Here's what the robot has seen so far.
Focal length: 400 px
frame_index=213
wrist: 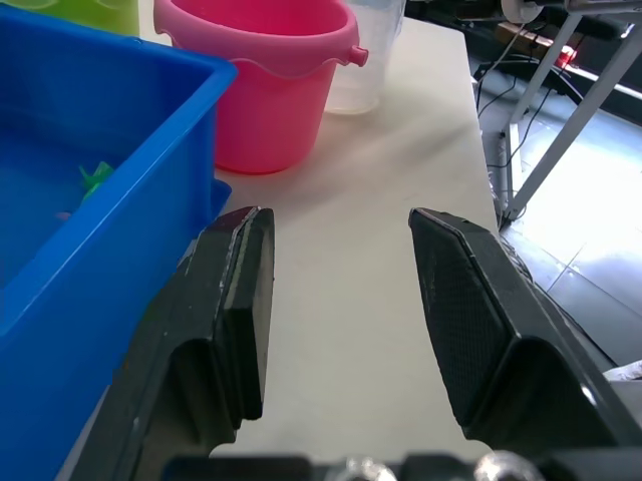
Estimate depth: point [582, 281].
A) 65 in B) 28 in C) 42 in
C) 42 in
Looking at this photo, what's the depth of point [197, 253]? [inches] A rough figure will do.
3 in
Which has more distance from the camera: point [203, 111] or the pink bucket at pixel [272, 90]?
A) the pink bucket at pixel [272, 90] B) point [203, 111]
A) the pink bucket at pixel [272, 90]
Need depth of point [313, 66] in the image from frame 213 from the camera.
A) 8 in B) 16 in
A) 8 in
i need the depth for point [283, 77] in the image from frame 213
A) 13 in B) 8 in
B) 8 in
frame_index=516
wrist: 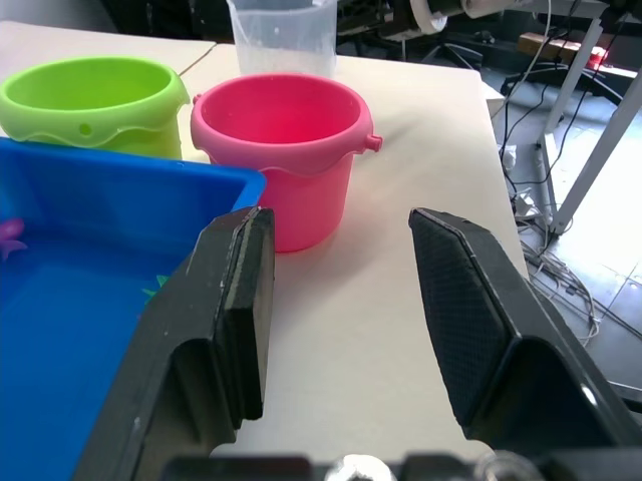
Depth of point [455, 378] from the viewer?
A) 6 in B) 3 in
B) 3 in
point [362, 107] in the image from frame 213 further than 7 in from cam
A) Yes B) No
A) Yes
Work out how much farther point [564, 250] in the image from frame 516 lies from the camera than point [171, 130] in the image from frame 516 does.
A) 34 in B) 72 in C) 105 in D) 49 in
A) 34 in
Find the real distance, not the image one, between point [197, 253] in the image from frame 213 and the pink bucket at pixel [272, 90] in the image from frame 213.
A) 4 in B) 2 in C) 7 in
C) 7 in
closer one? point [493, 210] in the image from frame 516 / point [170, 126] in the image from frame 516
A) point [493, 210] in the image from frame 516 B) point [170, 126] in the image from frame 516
B) point [170, 126] in the image from frame 516
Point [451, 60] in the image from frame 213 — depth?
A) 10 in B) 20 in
B) 20 in
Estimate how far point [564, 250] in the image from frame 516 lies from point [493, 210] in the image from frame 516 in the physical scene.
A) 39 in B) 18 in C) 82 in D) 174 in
A) 39 in
